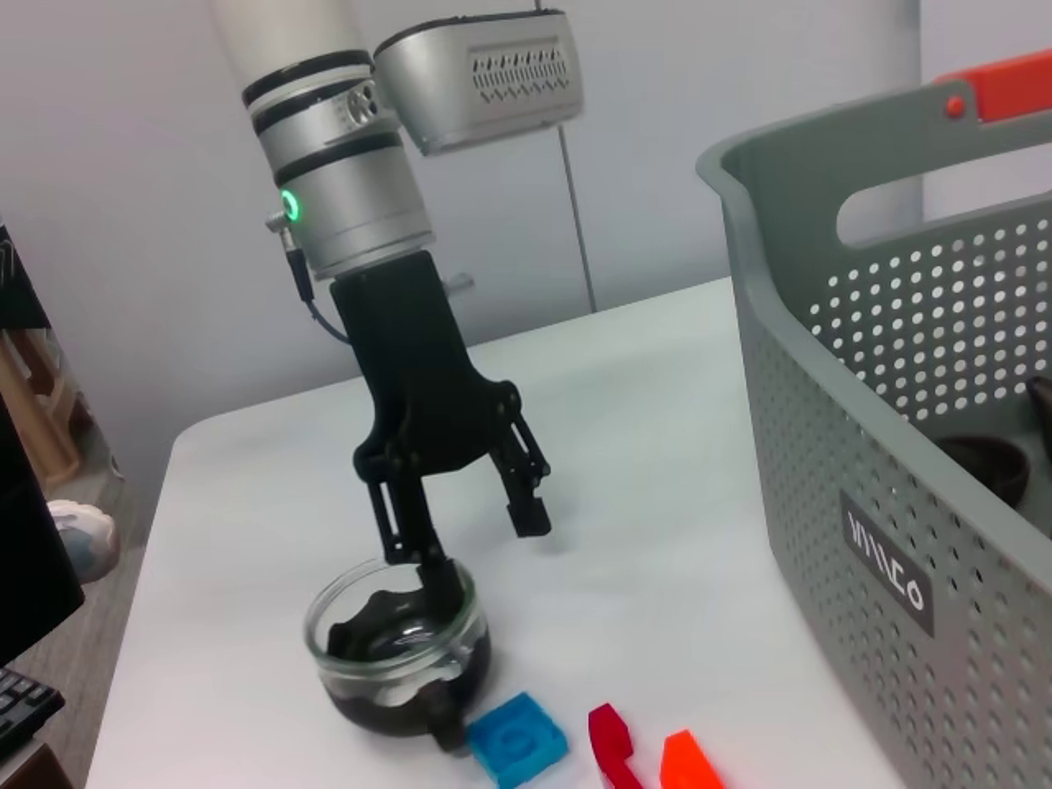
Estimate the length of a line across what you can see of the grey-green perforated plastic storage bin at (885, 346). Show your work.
True span: about 25.7 cm
Opposite edges: (875, 101), (875, 733)
Span in the image = 733 - 101 = 632 px
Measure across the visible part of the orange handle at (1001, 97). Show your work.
True span: about 2.4 cm
Opposite edges: (993, 63), (1007, 117)
Span in the image = sqrt((1007 - 993)^2 + (117 - 63)^2) = 56 px
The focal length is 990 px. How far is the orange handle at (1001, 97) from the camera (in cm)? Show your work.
Depth = focal length * true span / span in the image = 990 * 2.4 / 56 = 42.4 cm
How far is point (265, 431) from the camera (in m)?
0.710
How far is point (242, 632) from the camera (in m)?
0.505
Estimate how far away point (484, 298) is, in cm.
82.4
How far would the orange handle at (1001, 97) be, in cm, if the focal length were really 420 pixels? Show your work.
Depth = focal length * true span / span in the image = 420 * 2.4 / 56 = 18.0 cm
